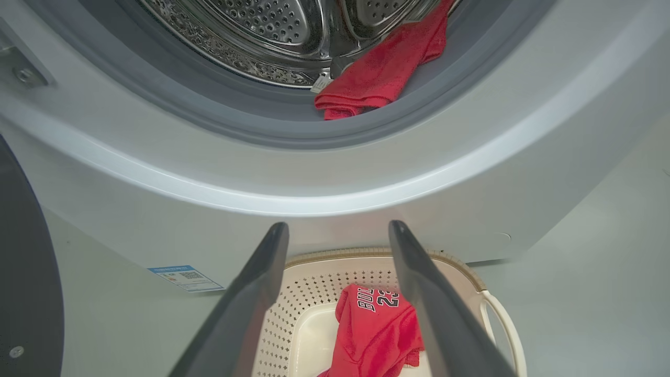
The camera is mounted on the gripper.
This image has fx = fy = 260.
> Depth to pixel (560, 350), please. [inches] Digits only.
16.9
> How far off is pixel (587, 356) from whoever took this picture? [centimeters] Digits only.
42.8
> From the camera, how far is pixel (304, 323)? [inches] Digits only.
15.4
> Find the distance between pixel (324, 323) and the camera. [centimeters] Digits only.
39.3
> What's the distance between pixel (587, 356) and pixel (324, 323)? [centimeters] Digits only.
47.7
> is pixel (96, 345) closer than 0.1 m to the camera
Nope
